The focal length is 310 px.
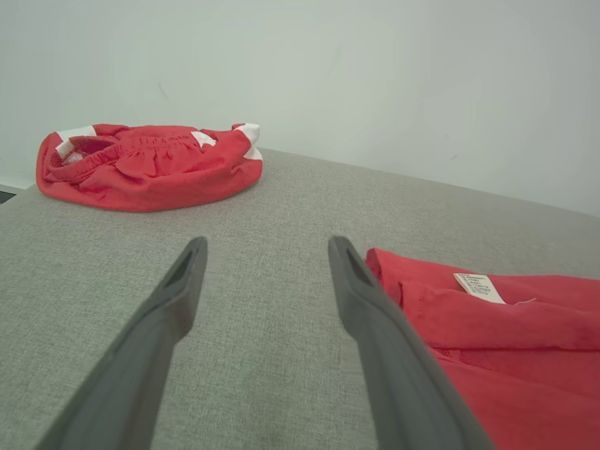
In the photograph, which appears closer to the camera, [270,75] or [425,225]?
[425,225]

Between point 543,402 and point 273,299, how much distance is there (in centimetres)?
17.0

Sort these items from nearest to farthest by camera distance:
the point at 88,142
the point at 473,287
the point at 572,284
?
the point at 473,287 < the point at 572,284 < the point at 88,142

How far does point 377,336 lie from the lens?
0.074 metres

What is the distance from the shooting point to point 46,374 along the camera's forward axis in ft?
0.481

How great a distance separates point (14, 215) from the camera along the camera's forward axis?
0.822ft

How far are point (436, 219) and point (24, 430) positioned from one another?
377 millimetres

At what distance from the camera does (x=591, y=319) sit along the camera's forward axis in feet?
0.723

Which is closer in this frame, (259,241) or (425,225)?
(259,241)

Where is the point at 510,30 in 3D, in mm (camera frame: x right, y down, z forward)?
(339, -313, 520)

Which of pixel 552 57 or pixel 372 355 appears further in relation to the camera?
pixel 552 57

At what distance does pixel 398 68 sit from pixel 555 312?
1.541 ft

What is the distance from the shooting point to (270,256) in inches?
9.81

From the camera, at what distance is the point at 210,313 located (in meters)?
0.199

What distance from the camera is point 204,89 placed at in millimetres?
578

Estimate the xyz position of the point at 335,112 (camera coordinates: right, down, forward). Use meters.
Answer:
(0.068, -0.214, 0.592)

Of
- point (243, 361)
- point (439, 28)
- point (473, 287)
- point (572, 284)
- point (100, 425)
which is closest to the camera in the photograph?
point (100, 425)

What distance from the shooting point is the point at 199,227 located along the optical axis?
0.263 meters

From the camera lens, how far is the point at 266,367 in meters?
0.178

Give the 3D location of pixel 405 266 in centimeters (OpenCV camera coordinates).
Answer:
(7.9, 3.1, 23.5)

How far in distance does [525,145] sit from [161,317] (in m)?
0.725

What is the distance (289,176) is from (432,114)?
36.0 centimetres

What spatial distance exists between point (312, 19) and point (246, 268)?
0.480 m
